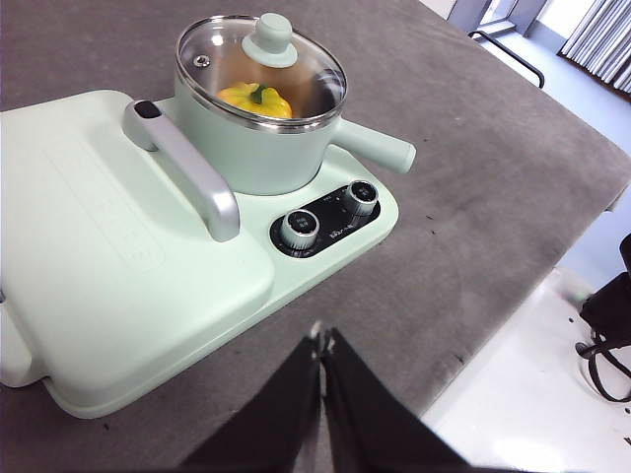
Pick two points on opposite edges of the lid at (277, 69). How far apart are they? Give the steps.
Real size ~ 15.3 cm
Edges: (177, 68), (342, 71)
Apparent size = sqrt((342 - 177)**2 + (71 - 68)**2) = 165 px
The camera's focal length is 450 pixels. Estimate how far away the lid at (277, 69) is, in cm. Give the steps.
Distance from the camera = focal length * real size / apparent size = 450 * 15.3 / 165 = 41.7 cm
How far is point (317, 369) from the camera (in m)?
0.104
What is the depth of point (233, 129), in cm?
36.4
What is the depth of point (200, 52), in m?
0.389
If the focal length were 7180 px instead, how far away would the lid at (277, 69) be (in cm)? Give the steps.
Distance from the camera = focal length * real size / apparent size = 7180 * 15.3 / 165 = 665.8 cm
